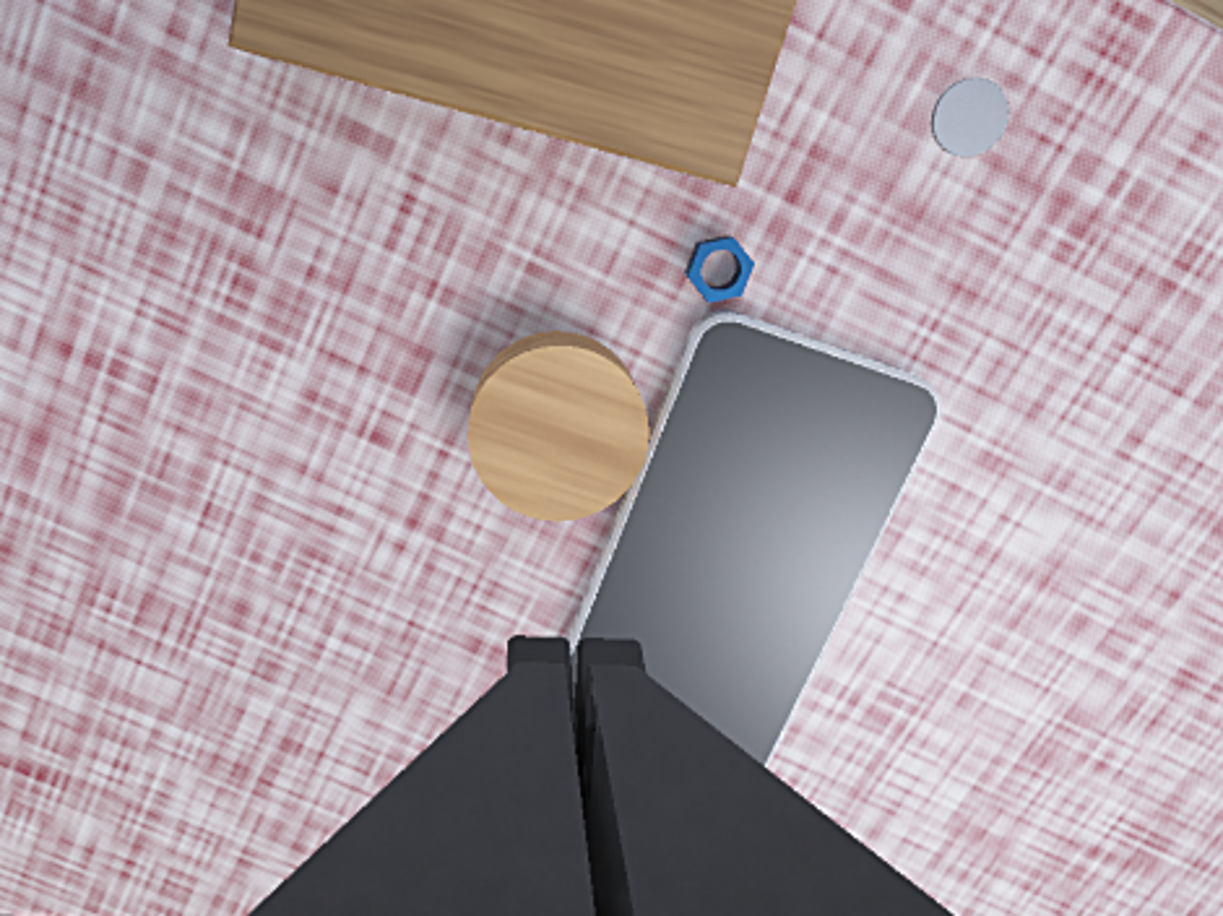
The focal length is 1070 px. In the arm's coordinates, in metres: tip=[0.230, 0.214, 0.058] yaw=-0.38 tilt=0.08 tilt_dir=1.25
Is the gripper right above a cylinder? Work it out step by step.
Cylinder: pixel (558, 428)
Going straight down, the gripper lands at: (547, 428)
Gap right in the picture ≈ 0.003 m
Gap up in the picture ≈ 0.001 m
Picture right, in the arm's axes = (cos(yaw), sin(yaw)) = (cos(-0.38), sin(-0.38)) = (0.929, -0.371)
Picture up, in the arm's axes = (-sin(yaw), cos(yaw)) = (0.371, 0.929)
Move = gap right · picture right + gap up · picture up = 0.003 · (0.929, -0.371) + 0.001 · (0.371, 0.929) = (0.003, 0.000) m
New position = tip + move = (0.230, 0.214) + (0.003, 0.000) = (0.233, 0.214) m
Distance to move = √(0.003² + 0.000²) = 0.003 m
Lined up (within 0.02 m)? 0.003 < 0.02, so yes
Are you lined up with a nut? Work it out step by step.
Nut: pixel (737, 277)
Going straight down, the gripper lands at: (547, 428)
Gap right in the picture ≈ 0.051 m
Gap up in the picture ≈ 0.041 m
Picture right, in the arm's axes = (cos(yaw), sin(yaw)) = (cos(-0.38), sin(-0.38)) = (0.929, -0.371)
Picture up, in the arm's axes = (-sin(yaw), cos(yaw)) = (0.371, 0.929)
Move = gap right · picture right + gap up · picture up = 0.051 · (0.929, -0.371) + 0.041 · (0.371, 0.929) = (0.063, 0.019) m
New position = tip + move = (0.230, 0.214) + (0.063, 0.019) = (0.293, 0.233) m
Distance to move = √(0.063² + 0.019²) = 0.066 m
Lined up (within 0.02 m)? 0.066 ≥ 0.02, so no
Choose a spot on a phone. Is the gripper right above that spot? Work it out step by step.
Phone: pixel (755, 519)
Going straight down, the gripper lands at: (547, 428)
Gap right in the picture ≈ 0.063 m
Gap up in the picture ≈ -0.030 m
Picture right, in the arm's axes = (cos(yaw), sin(yaw)) = (cos(-0.38), sin(-0.38)) = (0.929, -0.371)
Picture up, in the arm's axes = (-sin(yaw), cos(yaw)) = (0.371, 0.929)
Move = gap right · picture right + gap up · picture up = 0.063 · (0.929, -0.371) + (-0.030) · (0.371, 0.929) = (0.047, -0.051) m
New position = tip + move = (0.230, 0.214) + (0.047, -0.051) = (0.277, 0.163) m
Distance to move = √(0.047² + (-0.051)²) = 0.069 m
Lined up (within 0.02 m)? 0.069 ≥ 0.02, so no
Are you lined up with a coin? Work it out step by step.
Coin: pixel (969, 118)
Going straight down, the gripper lands at: (547, 428)
Gap right in the picture ≈ 0.109 m
Gap up in the picture ≈ 0.083 m
Picture right, in the arm's axes = (cos(yaw), sin(yaw)) = (cos(-0.38), sin(-0.38)) = (0.929, -0.371)
Picture up, in the arm's axes = (-sin(yaw), cos(yaw)) = (0.371, 0.929)
Move = gap right · picture right + gap up · picture up = 0.109 · (0.929, -0.371) + 0.083 · (0.371, 0.929) = (0.132, 0.037) m
New position = tip + move = (0.230, 0.214) + (0.132, 0.037) = (0.362, 0.251) m
Distance to move = √(0.132² + 0.037²) = 0.137 m
Lined up (within 0.02 m)? 0.137 ≥ 0.02, so no
